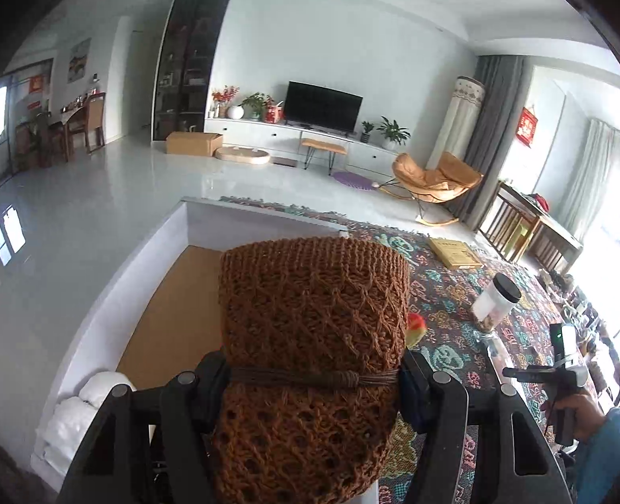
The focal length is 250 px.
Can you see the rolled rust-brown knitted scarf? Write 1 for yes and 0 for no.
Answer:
1
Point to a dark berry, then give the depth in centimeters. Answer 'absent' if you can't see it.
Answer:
absent
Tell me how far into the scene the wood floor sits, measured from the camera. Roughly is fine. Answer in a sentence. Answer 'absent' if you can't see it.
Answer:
absent
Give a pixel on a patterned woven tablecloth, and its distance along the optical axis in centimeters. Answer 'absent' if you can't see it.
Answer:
<448, 335>, 42 cm
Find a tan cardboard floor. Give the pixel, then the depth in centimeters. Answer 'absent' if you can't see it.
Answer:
<170, 315>, 32 cm
